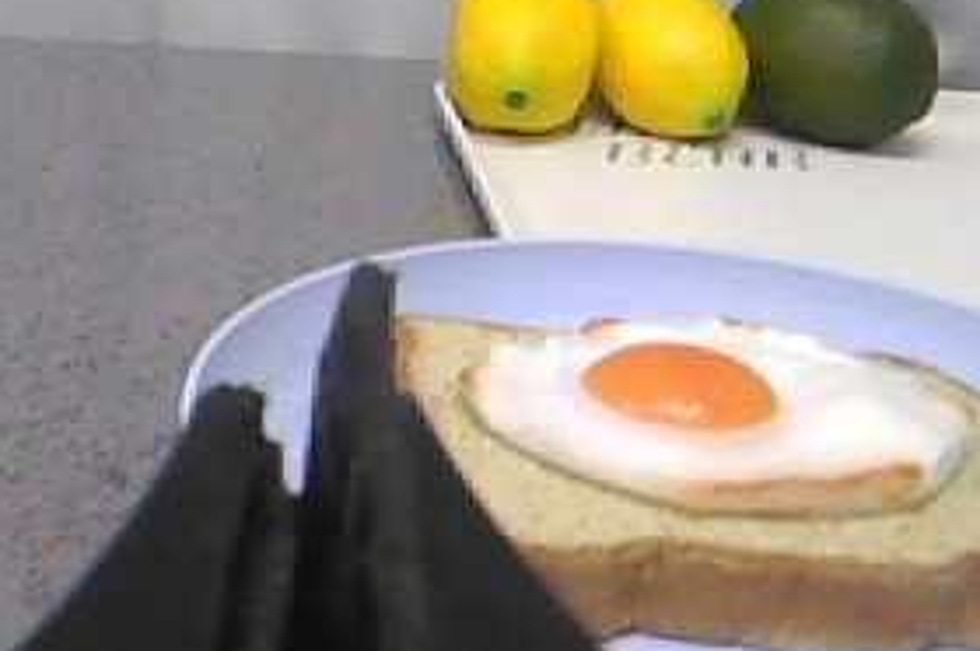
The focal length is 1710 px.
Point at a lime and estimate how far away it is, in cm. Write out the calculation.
Location: (838, 43)
Edge pixels: (750, 59), (936, 59)
Size in the image = 936 - 750 = 186 px
True size: about 6.9 cm
Distance from the camera = focal length * true size / size in the image = 1710 * 6.9 / 186 = 63.4 cm
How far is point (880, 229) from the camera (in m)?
0.591
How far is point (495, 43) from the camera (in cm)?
65.6
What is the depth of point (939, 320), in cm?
43.5
